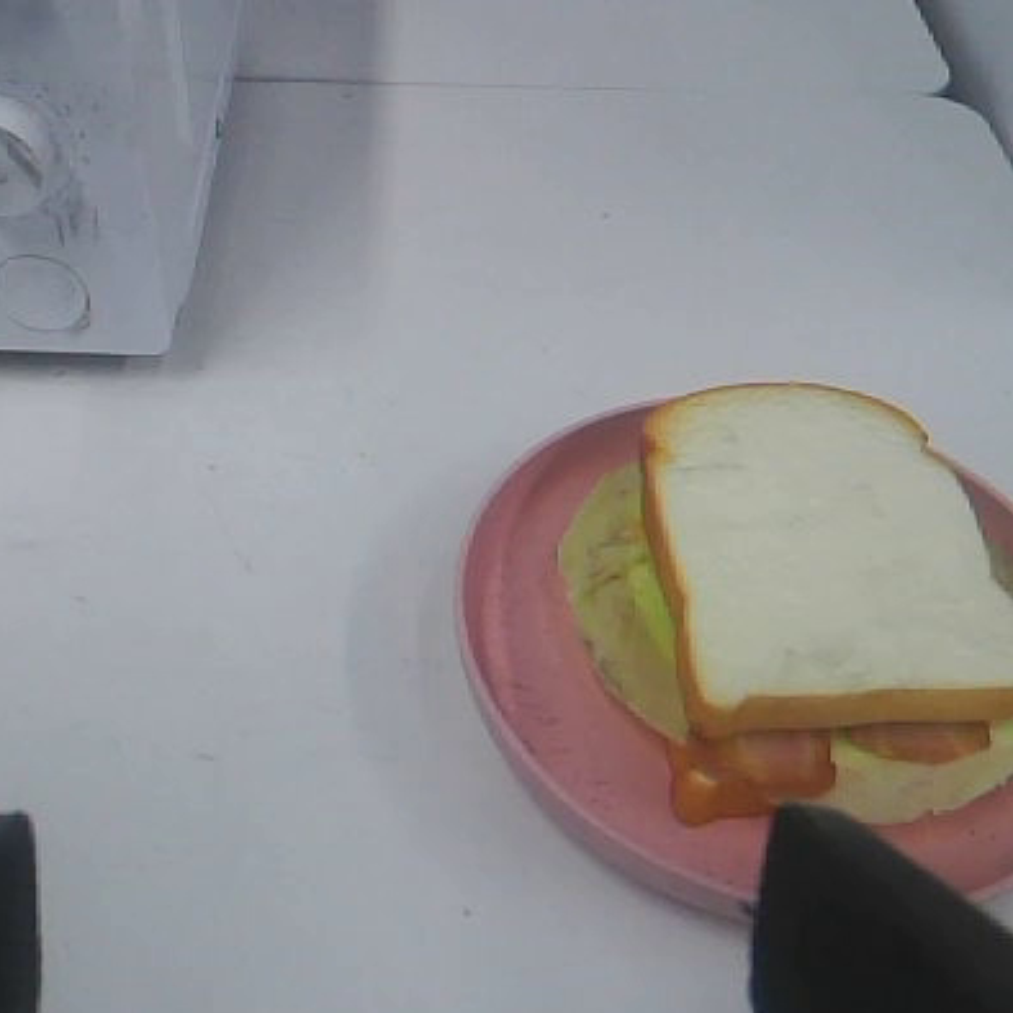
Work out how far the pink plate is from the camera's viewpoint. Give it in cm.
40.8 centimeters
Quick check: the sandwich wider than 5 centimeters?
yes
what depth is the round button at 42,294 at
Give it in cm.
49.4 centimeters
How far away from the viewer does the sandwich sit? Give it in cm.
39.2 centimeters
